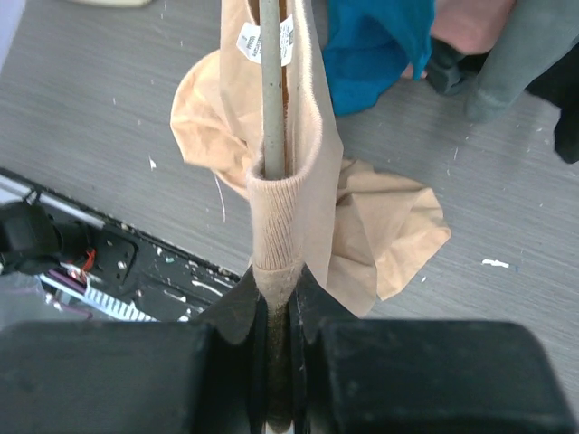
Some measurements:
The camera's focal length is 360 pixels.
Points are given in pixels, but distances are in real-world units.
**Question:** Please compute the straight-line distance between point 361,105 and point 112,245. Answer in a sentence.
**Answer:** My estimate is 0.415 meters.

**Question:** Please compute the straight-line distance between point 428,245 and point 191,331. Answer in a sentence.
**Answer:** My estimate is 0.464 meters.

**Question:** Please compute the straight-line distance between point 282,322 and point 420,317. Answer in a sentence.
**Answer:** My estimate is 0.425 meters.

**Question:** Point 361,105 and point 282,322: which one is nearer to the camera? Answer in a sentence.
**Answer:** Point 282,322 is nearer.

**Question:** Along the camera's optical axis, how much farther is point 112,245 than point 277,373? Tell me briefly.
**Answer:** About 0.441 meters further away.

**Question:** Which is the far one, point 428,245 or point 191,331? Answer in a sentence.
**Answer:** Point 428,245 is more distant.

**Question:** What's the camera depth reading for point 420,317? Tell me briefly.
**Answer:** Maybe 0.469 meters.

